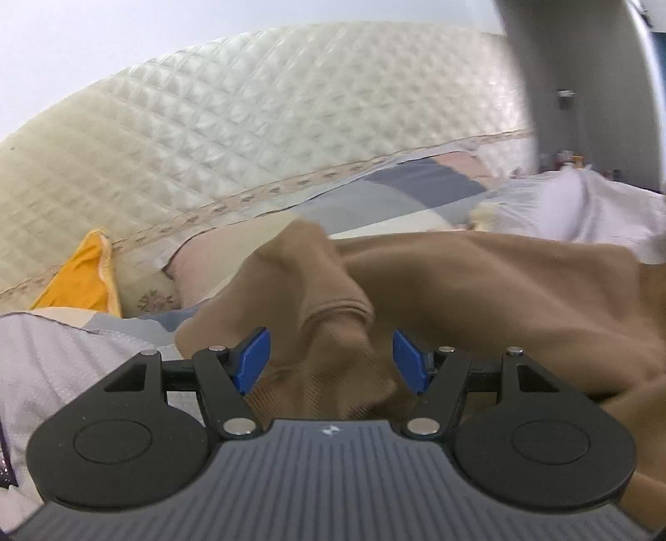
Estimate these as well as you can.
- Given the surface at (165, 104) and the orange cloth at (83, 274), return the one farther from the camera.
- the surface at (165, 104)
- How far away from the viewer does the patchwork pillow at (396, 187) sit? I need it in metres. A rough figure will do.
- 0.57 metres
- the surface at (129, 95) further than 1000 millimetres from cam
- no
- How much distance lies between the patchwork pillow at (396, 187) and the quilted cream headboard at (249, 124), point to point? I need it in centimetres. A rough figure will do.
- 32 centimetres
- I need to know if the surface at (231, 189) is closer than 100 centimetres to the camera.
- yes
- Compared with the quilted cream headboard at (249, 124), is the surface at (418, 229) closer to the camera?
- yes
